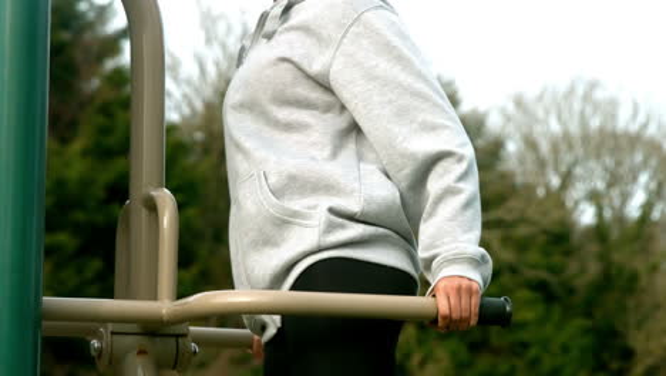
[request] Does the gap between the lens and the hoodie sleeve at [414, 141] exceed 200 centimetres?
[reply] yes
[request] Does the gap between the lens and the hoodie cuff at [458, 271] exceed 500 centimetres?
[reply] no
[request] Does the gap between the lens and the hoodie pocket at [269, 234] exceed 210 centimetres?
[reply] yes
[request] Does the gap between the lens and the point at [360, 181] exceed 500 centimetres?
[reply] no
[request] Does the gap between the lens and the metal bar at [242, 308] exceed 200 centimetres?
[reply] yes
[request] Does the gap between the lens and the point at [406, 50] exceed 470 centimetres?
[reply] no
